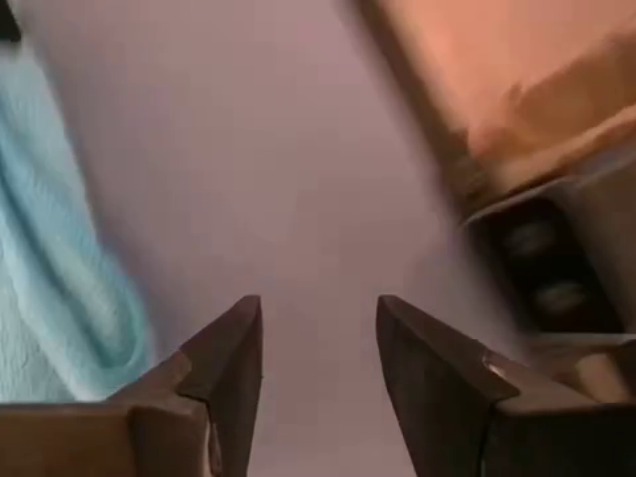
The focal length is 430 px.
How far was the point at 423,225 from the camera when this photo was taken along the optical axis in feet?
0.51

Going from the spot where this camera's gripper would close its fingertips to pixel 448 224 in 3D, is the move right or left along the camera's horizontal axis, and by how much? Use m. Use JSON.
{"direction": "right", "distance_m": 0.046}

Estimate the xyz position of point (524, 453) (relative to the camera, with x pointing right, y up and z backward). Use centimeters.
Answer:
(2.5, -2.6, -5.4)

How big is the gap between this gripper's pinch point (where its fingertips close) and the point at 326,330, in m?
0.03

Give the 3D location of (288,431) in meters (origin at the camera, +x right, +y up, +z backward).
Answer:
(-0.010, -0.061, -0.135)

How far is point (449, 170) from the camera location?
15.9 cm

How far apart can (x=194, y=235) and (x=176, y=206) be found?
0.037 feet

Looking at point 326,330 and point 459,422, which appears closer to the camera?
point 459,422

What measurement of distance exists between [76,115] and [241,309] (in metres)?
0.09

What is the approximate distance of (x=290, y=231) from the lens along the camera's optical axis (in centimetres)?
14.5

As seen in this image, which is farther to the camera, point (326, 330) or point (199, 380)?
point (326, 330)

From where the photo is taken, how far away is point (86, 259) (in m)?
0.12

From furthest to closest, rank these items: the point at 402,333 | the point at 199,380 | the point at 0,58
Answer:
the point at 0,58, the point at 402,333, the point at 199,380

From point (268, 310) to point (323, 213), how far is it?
0.124 ft

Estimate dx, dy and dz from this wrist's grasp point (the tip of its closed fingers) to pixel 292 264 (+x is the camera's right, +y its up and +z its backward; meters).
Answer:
(-0.009, 0.012, -0.034)

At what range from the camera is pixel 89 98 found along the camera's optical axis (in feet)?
0.45

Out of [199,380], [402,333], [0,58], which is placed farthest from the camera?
[0,58]

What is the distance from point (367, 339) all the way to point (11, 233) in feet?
0.38

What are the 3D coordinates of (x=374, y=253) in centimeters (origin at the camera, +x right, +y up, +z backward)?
(1.9, -0.5, -15.0)

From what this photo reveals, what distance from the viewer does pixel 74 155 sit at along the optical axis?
132 mm

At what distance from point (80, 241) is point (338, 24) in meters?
0.12

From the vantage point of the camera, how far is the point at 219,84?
0.480 ft

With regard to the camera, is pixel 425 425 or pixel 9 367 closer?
pixel 425 425

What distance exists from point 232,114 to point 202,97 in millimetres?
12

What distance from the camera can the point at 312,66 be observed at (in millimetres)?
155

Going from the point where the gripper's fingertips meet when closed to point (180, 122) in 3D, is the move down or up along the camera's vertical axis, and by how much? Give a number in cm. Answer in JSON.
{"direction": "up", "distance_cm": 5.9}

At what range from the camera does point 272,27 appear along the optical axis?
0.15m
